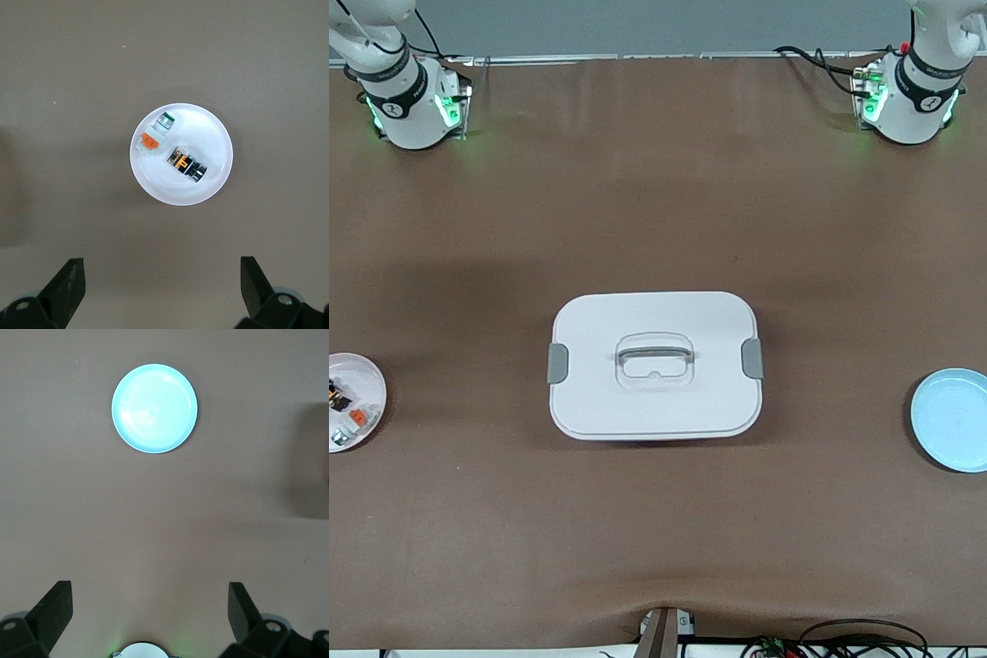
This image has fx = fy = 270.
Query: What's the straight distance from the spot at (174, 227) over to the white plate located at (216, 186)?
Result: About 11.8 centimetres.
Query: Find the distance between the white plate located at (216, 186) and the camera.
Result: About 47.7 centimetres.
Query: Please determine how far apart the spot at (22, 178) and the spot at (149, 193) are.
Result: About 26.5 centimetres.
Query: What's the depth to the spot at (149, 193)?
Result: About 49.4 centimetres.
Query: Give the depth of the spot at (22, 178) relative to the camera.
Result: About 54.7 centimetres.
